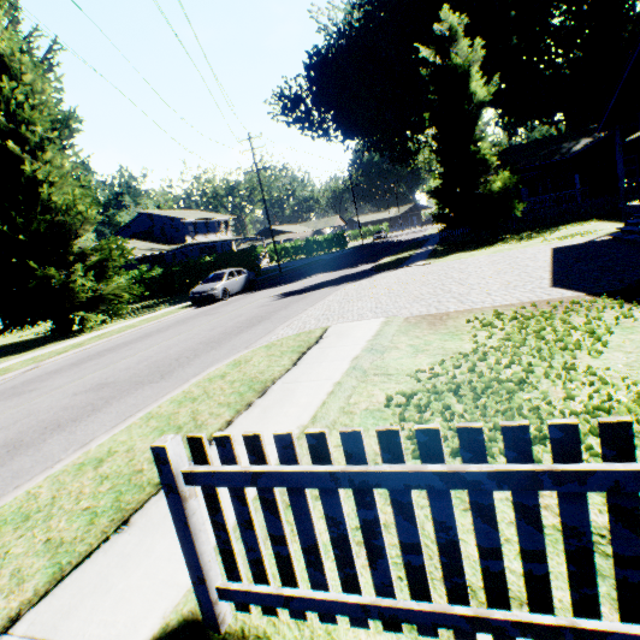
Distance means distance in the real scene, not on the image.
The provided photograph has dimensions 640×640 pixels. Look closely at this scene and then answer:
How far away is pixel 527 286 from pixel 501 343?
4.44 metres

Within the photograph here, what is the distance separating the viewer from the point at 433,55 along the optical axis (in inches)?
874

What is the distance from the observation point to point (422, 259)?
2044cm

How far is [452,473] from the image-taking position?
71.6 inches

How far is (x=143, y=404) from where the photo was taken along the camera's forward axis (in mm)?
7412

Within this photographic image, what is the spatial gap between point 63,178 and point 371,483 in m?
23.7

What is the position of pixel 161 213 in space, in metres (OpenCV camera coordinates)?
(-19.91, -13.75, 49.64)

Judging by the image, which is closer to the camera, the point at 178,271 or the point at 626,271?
the point at 626,271

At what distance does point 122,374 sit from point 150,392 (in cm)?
250

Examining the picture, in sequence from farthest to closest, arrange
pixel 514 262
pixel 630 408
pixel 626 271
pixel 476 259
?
pixel 476 259, pixel 514 262, pixel 626 271, pixel 630 408

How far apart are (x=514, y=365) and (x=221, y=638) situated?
457 cm

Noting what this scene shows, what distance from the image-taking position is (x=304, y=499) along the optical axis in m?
2.22

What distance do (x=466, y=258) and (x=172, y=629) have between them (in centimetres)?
1801

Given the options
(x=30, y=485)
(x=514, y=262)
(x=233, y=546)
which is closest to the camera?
(x=233, y=546)

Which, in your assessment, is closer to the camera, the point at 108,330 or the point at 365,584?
the point at 365,584

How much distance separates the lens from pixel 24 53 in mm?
19103

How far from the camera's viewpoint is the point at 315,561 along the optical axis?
2308 millimetres

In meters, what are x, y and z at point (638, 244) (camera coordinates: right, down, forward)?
(10.50, -2.49, 11.84)

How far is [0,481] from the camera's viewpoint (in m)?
5.62

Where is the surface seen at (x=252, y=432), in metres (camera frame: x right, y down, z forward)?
(-0.37, 0.62, 2.24)

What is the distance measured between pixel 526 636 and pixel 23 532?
4.45 meters

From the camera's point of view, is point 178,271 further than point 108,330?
Yes

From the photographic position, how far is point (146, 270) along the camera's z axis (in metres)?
38.4
